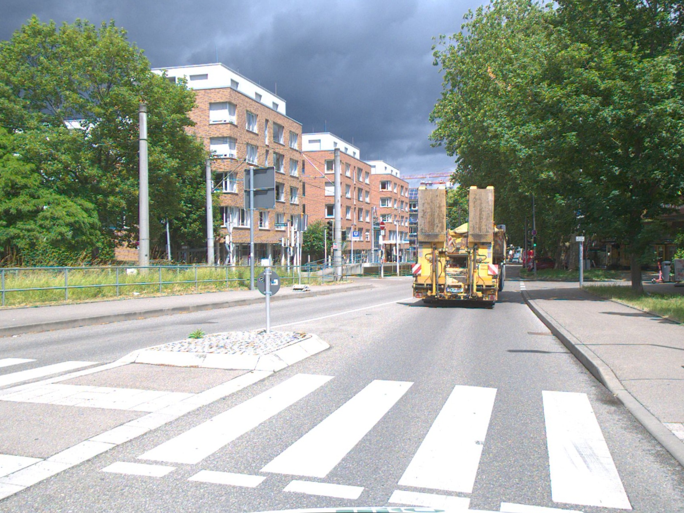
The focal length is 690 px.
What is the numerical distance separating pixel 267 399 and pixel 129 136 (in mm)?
32304

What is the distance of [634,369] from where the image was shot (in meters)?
8.78

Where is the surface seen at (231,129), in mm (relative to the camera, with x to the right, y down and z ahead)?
(-9235, -10109, 57846)

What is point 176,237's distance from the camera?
180 feet

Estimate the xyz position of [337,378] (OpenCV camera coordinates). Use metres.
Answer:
(-0.05, 1.46, 8.74)

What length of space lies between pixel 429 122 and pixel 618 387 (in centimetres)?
4875

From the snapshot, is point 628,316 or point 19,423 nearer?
point 19,423

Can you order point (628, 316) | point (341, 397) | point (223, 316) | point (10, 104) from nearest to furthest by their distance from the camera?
1. point (341, 397)
2. point (628, 316)
3. point (223, 316)
4. point (10, 104)

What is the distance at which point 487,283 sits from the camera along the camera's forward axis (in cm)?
2020

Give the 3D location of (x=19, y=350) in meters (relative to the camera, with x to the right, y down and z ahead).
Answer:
(-5.13, 1.43, 11.09)

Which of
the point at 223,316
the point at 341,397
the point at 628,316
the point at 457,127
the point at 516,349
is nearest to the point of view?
the point at 341,397

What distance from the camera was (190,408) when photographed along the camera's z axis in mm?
6990

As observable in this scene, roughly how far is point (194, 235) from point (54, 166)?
23.0 m

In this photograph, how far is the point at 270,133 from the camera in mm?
66508

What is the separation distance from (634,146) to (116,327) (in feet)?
56.0

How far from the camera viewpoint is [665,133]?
19.3 metres

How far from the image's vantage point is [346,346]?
11704 mm

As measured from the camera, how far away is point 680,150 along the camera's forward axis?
19.7 m

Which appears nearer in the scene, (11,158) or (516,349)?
(516,349)

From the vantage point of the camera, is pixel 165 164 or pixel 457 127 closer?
pixel 165 164

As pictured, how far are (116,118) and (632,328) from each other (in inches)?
1168

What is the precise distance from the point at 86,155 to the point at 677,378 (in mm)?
33108

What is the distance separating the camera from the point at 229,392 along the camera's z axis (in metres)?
7.83
